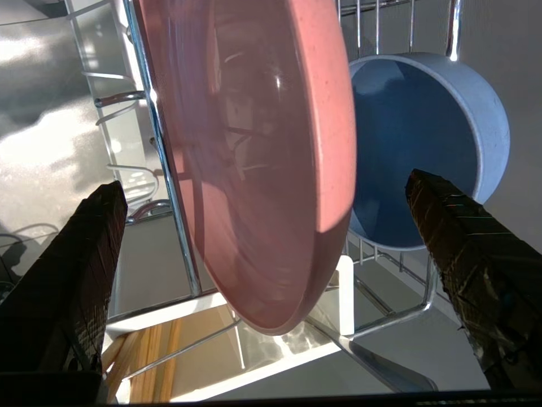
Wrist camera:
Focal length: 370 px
The distance between the lens and the spot at pixel x=70, y=114 is 639 mm.
The distance between the lens and the spot at pixel x=9, y=134 is 618 mm.
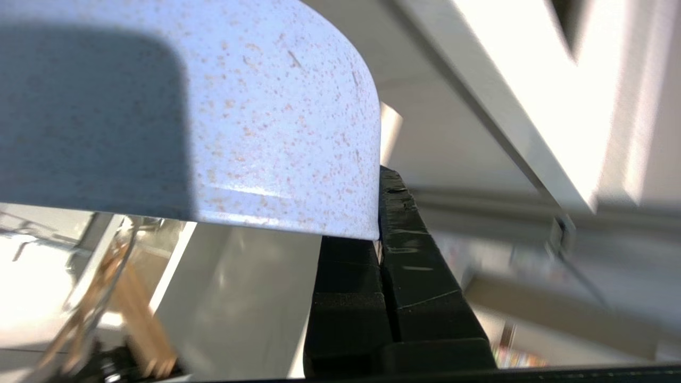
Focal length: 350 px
The distance between the lens and the spot at pixel x=139, y=291 is 343 mm.
The distance between the lens and the spot at pixel x=126, y=296 is 335 mm.
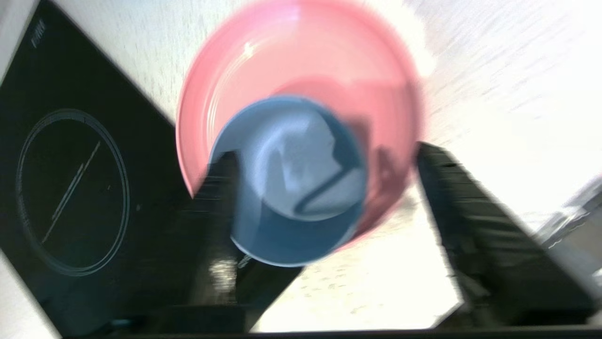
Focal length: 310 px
The distance between the lens and the salmon-pink plate at x=282, y=52 is 251 mm.
The distance between the lens and the spot at pixel x=317, y=218 is 240 mm.
